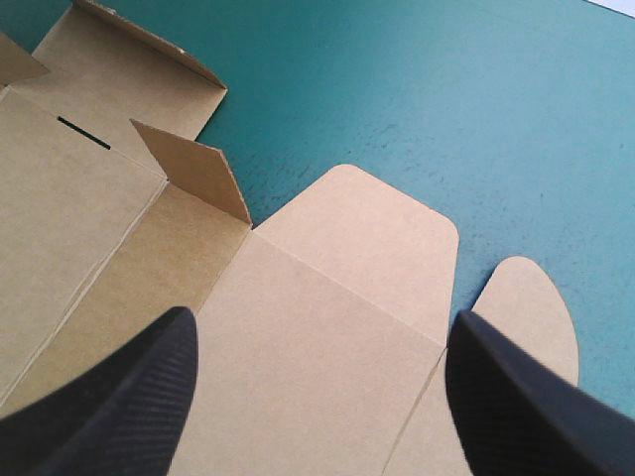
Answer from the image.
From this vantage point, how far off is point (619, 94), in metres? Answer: 0.453 metres
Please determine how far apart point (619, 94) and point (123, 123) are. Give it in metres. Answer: 0.459 metres
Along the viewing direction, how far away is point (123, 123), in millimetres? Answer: 464 millimetres
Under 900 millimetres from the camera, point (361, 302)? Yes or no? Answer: yes
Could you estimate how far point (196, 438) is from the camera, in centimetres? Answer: 37.7 centimetres
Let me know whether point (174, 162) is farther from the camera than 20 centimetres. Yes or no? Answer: yes
